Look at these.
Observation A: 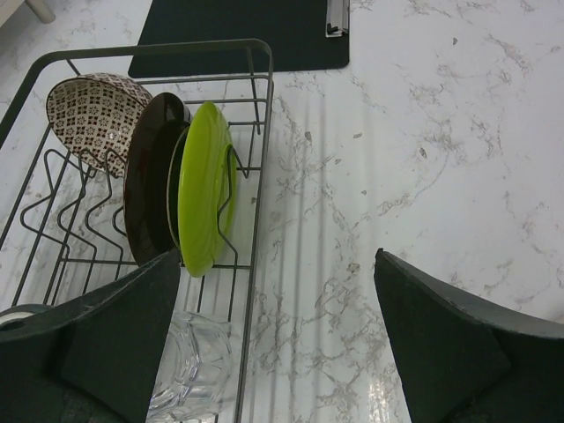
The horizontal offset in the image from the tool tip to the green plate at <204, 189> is 5.2 cm left.
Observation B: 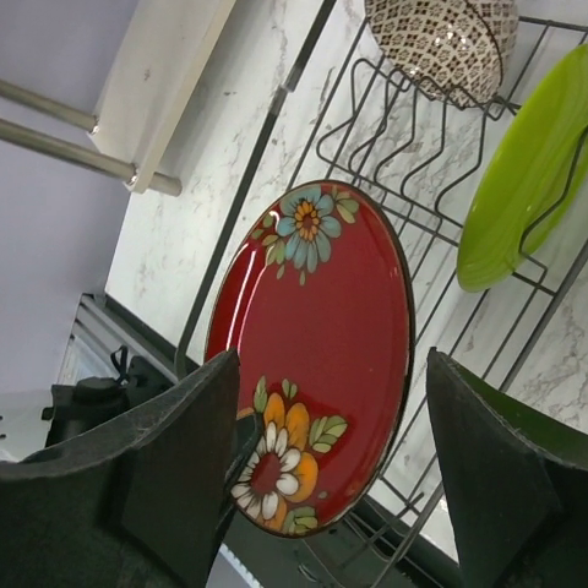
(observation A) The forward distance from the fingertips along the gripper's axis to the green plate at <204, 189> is 9.3 cm.
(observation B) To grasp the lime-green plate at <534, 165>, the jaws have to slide right.
